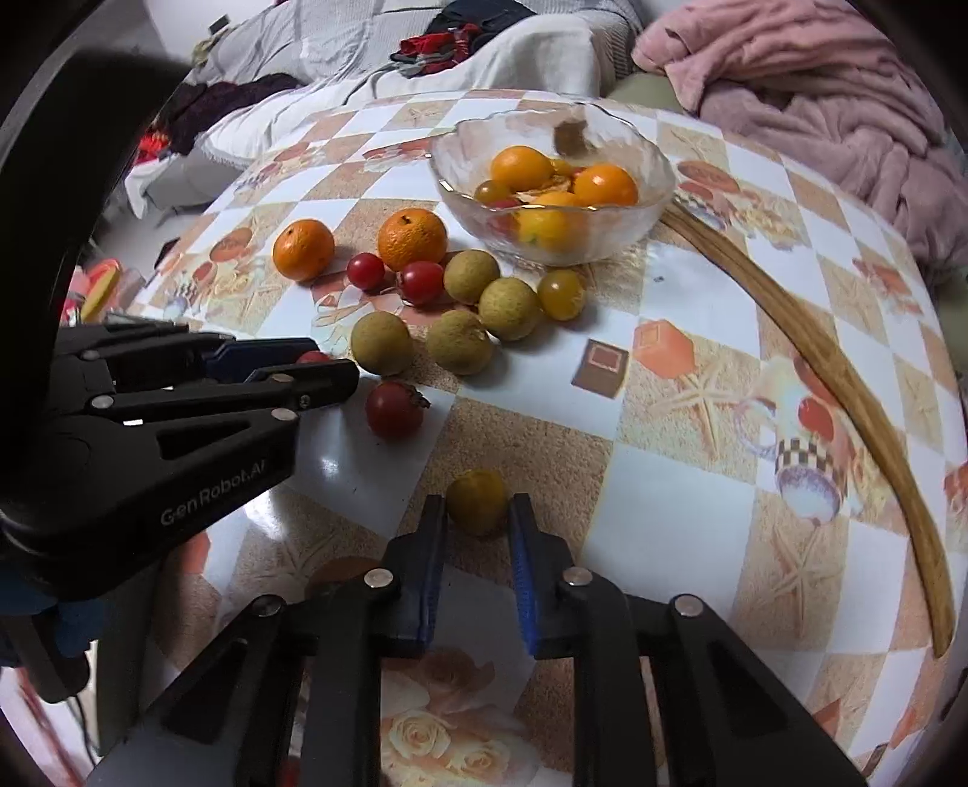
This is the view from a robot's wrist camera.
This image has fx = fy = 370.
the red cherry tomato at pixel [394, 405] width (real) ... 0.9 in
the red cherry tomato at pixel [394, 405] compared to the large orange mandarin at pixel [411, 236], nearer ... The red cherry tomato
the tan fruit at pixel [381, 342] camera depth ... 5.7 in
